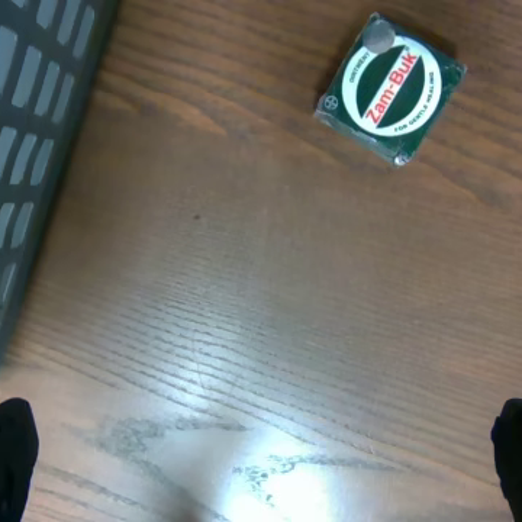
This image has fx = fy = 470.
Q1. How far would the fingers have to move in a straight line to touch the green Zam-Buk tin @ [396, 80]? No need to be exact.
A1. Around 0.23 metres, I'd say.

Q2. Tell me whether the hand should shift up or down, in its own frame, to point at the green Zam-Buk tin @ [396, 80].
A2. Go up.

